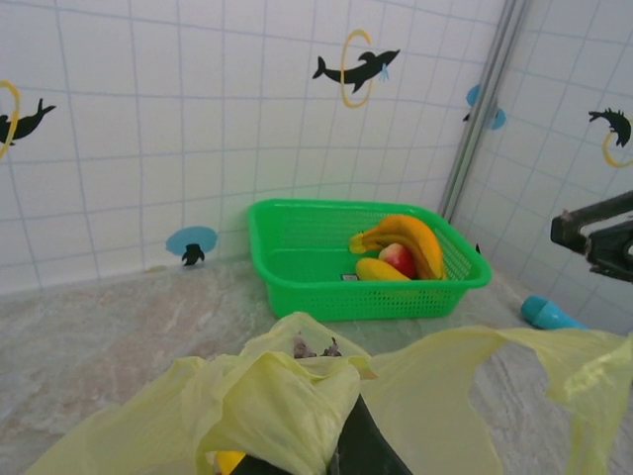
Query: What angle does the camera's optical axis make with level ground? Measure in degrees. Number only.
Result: 29
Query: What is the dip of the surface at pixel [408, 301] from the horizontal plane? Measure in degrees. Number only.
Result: 73
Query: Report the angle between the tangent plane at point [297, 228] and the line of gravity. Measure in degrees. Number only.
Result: 11
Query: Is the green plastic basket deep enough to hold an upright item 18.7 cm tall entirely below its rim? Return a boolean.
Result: False
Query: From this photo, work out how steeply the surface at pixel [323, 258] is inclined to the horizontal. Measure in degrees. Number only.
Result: 1
